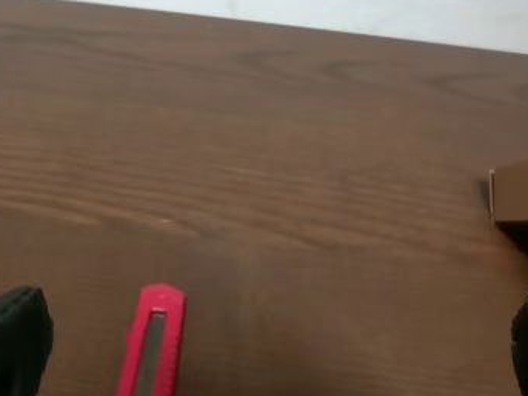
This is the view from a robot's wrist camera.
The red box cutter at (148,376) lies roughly 170 mm from the fingertips.
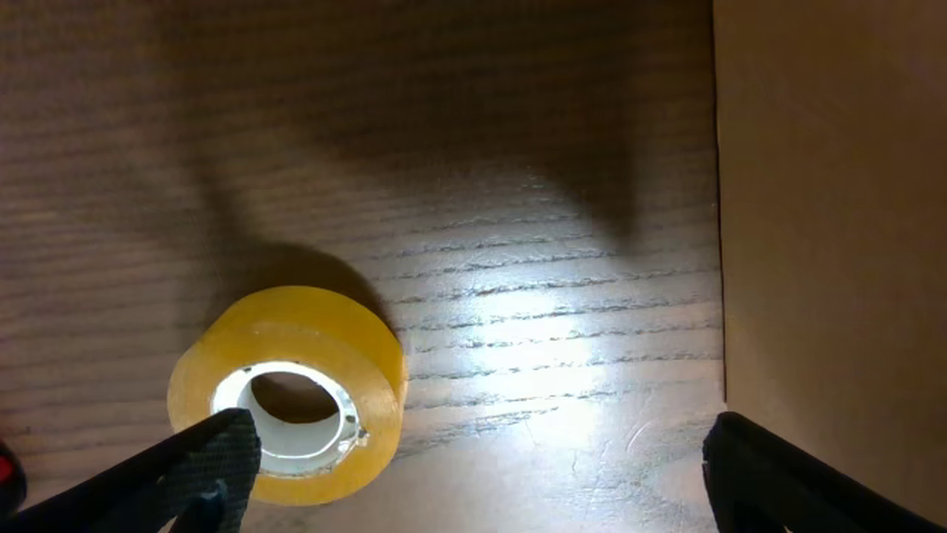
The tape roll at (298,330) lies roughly 43 mm from the fingertips.
